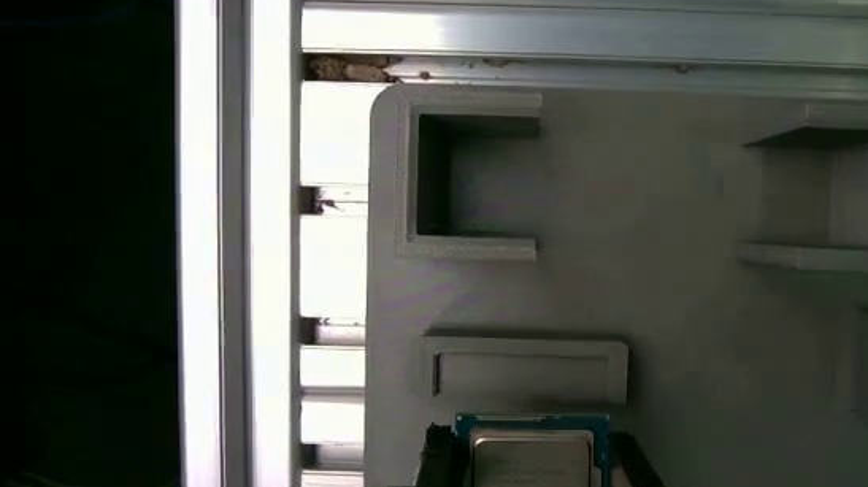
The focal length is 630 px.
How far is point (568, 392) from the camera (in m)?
0.176
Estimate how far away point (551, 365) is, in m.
0.176
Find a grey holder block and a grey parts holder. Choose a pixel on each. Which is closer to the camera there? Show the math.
Grey holder block: at (851, 172), depth ≈ 17.1 cm
Grey parts holder: at (438, 118), depth ≈ 14.8 cm
Compare the depths: 14.8 < 17.1
Closer: grey parts holder
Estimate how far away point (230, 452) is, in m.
0.193
